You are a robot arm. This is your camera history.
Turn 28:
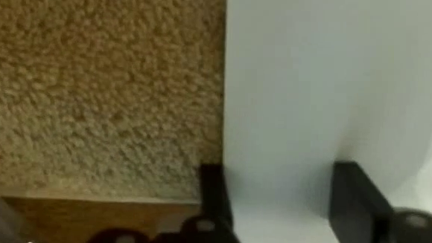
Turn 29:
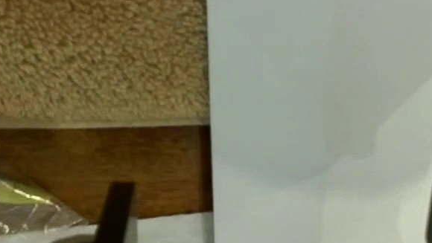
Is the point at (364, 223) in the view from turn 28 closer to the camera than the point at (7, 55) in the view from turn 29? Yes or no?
yes

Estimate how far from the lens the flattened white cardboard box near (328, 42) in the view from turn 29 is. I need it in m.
0.202

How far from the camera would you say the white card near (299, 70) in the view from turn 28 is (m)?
0.161

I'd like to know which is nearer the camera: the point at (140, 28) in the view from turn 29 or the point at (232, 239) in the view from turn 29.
point at (140, 28) in the view from turn 29

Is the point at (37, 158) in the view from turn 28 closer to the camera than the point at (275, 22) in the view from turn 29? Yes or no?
yes

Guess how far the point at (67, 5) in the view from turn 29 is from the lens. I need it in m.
0.171

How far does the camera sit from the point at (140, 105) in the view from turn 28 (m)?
0.157

